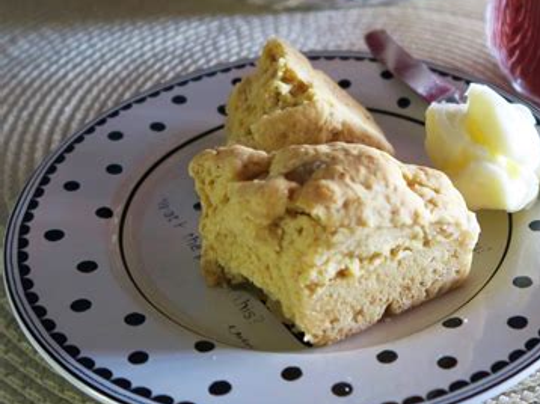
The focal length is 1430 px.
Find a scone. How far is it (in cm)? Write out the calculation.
Position in the image: (332, 231)
Edges: (202, 210), (471, 255)
Size in the image = sqrt((471 - 202)**2 + (255 - 210)**2) = 273 px
Real size ~ 8.6 cm
Distance from the camera = focal length * real size / size in the image = 1430 * 8.6 / 273 = 45.0 cm
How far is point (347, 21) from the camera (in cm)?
66.2
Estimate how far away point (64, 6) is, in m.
0.68
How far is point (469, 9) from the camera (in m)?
0.68
